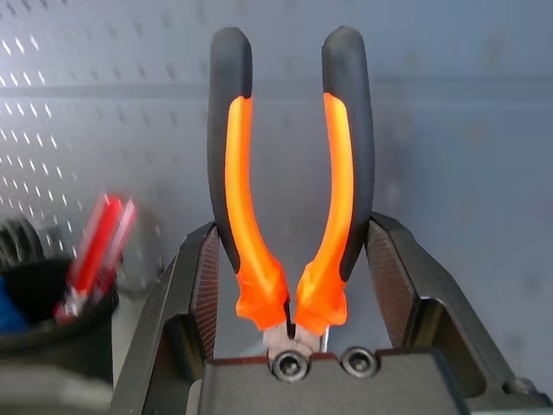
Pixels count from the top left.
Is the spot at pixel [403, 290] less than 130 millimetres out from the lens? Yes.
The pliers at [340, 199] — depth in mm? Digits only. 121
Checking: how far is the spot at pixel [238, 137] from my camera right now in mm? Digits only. 120
